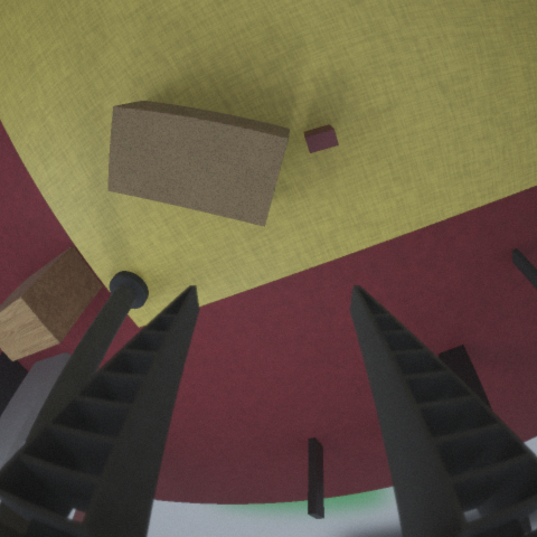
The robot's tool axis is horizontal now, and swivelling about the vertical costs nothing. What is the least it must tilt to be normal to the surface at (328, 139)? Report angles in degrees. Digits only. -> 90
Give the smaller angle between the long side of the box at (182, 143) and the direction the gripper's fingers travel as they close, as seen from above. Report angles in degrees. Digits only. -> 14
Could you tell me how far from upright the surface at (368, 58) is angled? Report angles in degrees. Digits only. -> 90
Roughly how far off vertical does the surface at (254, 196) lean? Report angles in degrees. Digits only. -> 90
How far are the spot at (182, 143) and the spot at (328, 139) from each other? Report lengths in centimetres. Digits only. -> 19.5
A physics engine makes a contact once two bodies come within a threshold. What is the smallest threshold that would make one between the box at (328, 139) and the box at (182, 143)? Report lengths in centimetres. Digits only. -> 2.1
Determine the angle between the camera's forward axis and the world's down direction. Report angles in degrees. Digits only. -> 33
